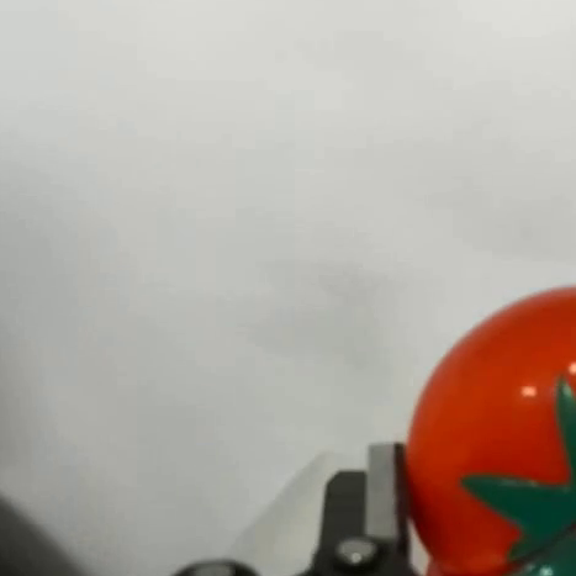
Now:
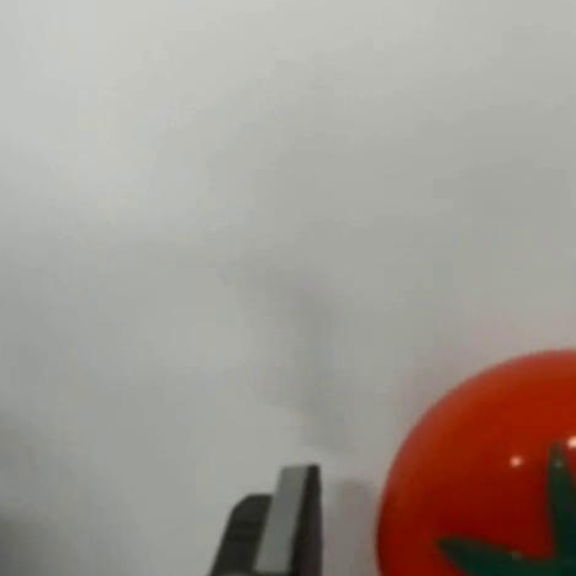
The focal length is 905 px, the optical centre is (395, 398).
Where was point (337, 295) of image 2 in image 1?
[159, 163]
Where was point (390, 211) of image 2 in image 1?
[187, 98]
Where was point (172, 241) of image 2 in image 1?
[42, 139]
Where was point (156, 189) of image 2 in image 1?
[27, 103]
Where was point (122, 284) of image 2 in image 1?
[12, 175]
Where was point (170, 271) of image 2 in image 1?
[44, 162]
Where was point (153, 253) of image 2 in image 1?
[31, 150]
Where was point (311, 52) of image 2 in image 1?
out of view
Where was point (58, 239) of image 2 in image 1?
out of view
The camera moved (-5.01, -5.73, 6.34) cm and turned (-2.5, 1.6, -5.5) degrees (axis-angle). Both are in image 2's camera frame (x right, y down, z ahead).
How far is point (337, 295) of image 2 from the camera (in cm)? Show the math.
In image 1: (159, 163)
Lens distortion: small
Corrected for the turn = (159, 163) rotated by (2.5, -1.6, 5.5) degrees = (155, 95)
Disparity in y = 95 - 295 = -200 px
Pixels from centre = 95 - 398 = -303 px
Depth = (focal length × move down - pixels from centre × move ahead) / disparity = (905 × (-5.73) - (-303) × 6.34) / (-200) = (-5185.65 - (-1921.02)) / (-200) = -3264.63 / (-200) = 16.3 cm
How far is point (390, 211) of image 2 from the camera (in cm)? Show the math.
In image 1: (187, 98)
Lens distortion: small
Corrected for the turn = (187, 98) rotated by (2.5, -1.6, 5.5) degrees = (189, 31)
Disparity in x = 189 - 390 = -201 px
Pixels from centre = 189 - 395 = -206 px
Depth = (focal length × move right - pixels from centre × move ahead) / disparity = (905 × (-5.01) - (-206) × 6.34) / (-201) = (-4534.05 - (-1306.04)) / (-201) = -3228.01 / (-201) = 16.1 cm
